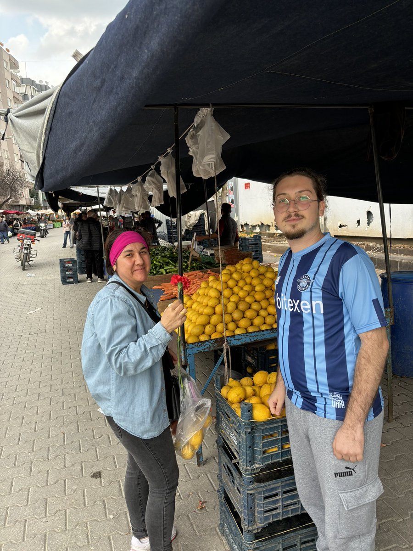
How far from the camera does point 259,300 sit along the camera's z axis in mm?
3750

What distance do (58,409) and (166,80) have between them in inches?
155

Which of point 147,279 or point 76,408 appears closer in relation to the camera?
point 76,408

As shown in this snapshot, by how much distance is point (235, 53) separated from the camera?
153 centimetres

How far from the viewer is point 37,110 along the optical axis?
244 centimetres

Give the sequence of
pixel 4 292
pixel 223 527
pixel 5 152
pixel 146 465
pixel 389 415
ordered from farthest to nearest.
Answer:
pixel 5 152 → pixel 4 292 → pixel 389 415 → pixel 223 527 → pixel 146 465

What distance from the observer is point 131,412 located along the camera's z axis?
1934 millimetres

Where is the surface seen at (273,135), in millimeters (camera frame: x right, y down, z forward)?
(747, -1553, 4078)

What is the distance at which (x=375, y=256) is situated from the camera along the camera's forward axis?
11.0 metres

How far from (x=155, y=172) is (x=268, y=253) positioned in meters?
9.85

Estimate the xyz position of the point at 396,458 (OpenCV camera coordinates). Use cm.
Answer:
(165, 158, 318)

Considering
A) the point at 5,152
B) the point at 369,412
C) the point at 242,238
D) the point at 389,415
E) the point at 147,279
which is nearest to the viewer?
the point at 369,412

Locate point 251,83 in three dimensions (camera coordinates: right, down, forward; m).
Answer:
(0.25, -1.05, 2.01)

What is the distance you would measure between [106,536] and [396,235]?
12.0 meters

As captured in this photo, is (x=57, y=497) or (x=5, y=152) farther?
(x=5, y=152)

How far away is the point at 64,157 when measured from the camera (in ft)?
7.01

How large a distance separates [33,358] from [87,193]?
7.22 metres

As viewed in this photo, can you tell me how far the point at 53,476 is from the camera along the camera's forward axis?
126 inches

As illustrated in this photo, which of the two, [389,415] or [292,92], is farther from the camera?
[389,415]

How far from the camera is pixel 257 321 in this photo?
138 inches

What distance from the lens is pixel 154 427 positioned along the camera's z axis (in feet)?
6.42

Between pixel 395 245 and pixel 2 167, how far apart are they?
64.6 meters

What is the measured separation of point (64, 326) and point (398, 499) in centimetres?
674
